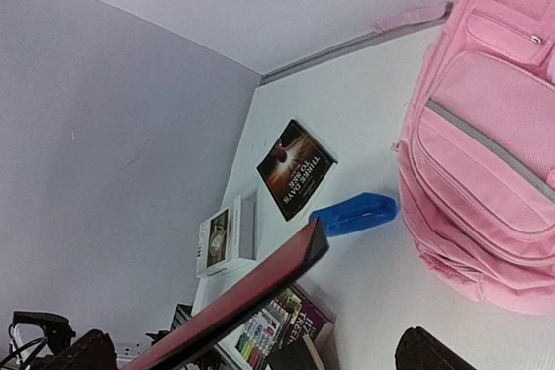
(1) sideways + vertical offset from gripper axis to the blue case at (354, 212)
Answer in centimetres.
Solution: Right 13.4 cm; down 16.4 cm.
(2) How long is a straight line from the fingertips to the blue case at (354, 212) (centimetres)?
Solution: 40.1 cm.
